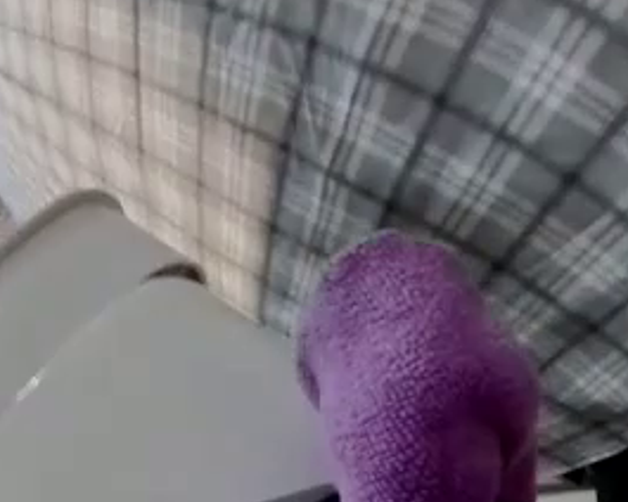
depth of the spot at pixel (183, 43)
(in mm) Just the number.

261

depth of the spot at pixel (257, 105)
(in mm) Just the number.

254

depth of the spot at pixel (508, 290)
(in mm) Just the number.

219

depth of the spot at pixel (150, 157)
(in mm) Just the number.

358

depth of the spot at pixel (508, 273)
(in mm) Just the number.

214

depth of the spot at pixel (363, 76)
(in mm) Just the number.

203

